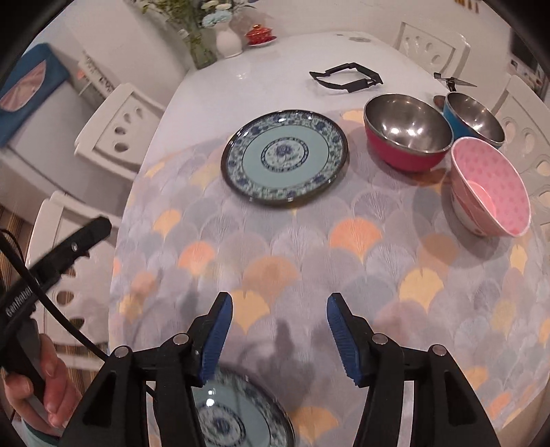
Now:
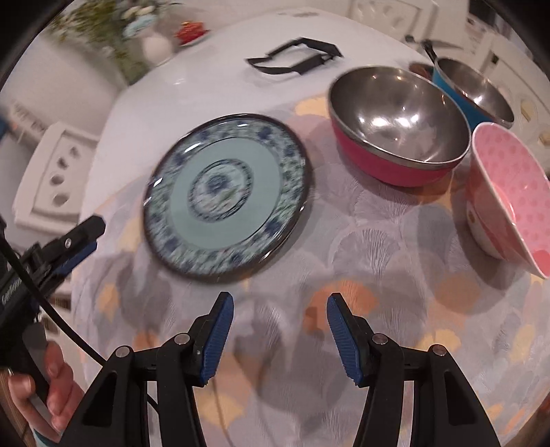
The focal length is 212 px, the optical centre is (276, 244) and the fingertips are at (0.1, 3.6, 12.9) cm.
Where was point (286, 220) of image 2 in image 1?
[328, 176]
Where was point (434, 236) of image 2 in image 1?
[425, 206]
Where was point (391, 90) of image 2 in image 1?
[404, 111]
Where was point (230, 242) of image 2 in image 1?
[287, 185]
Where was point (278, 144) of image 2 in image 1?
[328, 134]
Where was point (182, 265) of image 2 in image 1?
[251, 193]
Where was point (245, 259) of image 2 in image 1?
[299, 194]
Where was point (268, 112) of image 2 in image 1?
[323, 113]
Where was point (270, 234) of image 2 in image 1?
[317, 182]
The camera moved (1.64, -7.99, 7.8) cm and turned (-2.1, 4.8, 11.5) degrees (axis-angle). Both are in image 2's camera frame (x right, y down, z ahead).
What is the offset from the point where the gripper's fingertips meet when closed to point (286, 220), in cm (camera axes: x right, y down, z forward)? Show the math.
Same point in image 1: (328, 176)
Lens distortion: too large to triangulate
Depth by eye ~ 15.9 cm
Right of the camera = (x - centre x) * depth / focal length = (286 - 276) * 15.9 / 212 = 0.8 cm
Down from the camera = (y - centre y) * depth / focal length = (220 - 244) * 15.9 / 212 = -1.8 cm
Offset = (right, down, depth) - fingertips = (0.8, -1.8, 15.9) - (0.1, 3.6, 12.9) = (0.7, -5.4, 3.0) cm
Between the fingers? no
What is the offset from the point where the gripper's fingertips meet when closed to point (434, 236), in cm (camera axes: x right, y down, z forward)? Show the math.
Same point in image 1: (425, 206)
Lens distortion: too large to triangulate
Depth by eye ~ 14.0 cm
Right of the camera ~ 13.1 cm
Down from the camera ~ -0.7 cm
Offset = (right, down, depth) - fingertips = (13.1, -0.7, 14.0) - (0.1, 3.6, 12.9) = (13.0, -4.3, 1.1) cm
Between the fingers? no
